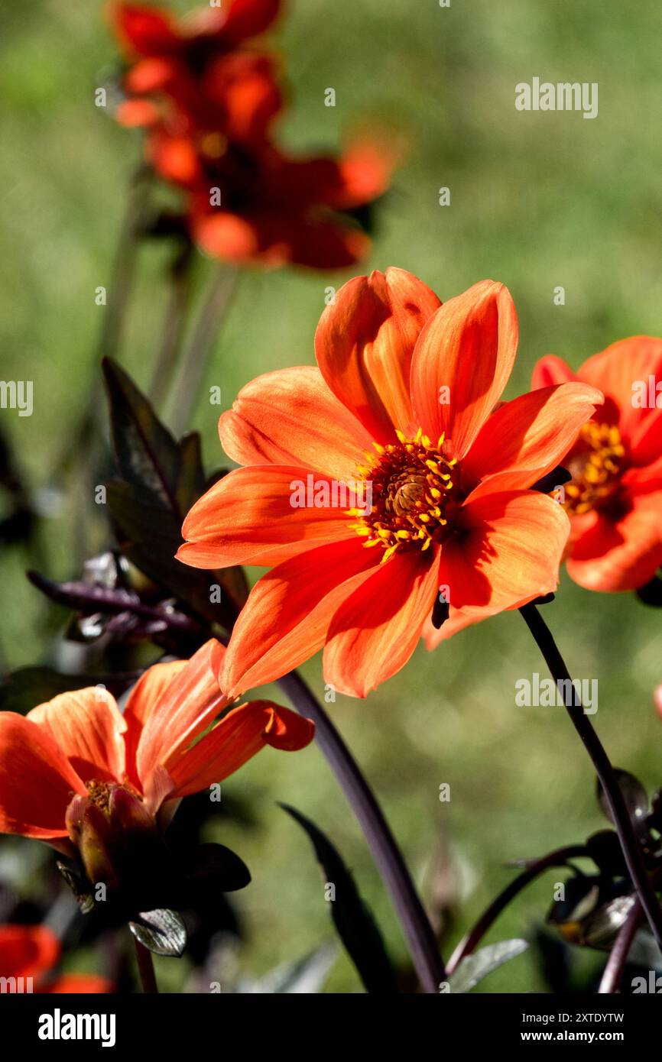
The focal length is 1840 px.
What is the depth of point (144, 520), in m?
0.387
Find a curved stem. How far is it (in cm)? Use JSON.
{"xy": [374, 833], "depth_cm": 37.8}
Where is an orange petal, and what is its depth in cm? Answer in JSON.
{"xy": [465, 364], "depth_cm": 35.4}
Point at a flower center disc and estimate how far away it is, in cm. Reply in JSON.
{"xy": [406, 495], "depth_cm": 37.1}
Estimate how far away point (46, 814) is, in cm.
36.1
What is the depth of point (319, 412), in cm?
37.4
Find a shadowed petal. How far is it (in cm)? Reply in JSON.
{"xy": [257, 519], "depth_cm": 35.9}
